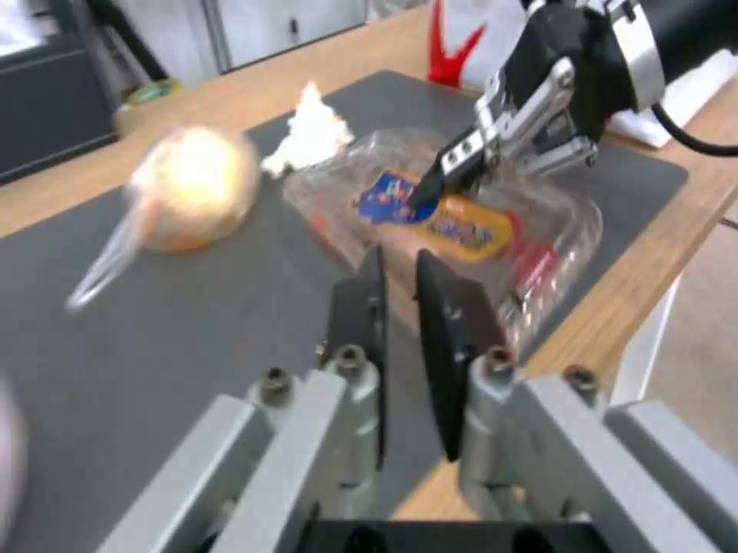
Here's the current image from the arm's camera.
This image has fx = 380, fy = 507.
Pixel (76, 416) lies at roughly 21.1 centimeters from the camera.
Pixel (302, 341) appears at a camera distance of 22.9 centimeters.
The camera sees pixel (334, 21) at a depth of 376.0 centimeters.
